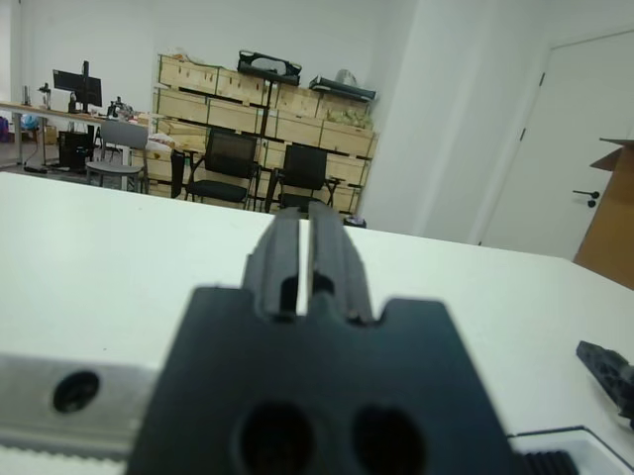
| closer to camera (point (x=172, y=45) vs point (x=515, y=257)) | Point (x=515, y=257) |
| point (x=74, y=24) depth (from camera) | 3.1 m |
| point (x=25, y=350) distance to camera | 0.2 m |
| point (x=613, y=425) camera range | 0.2 m |
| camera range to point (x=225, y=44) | 2.9 m |
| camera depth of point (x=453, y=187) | 2.7 m |
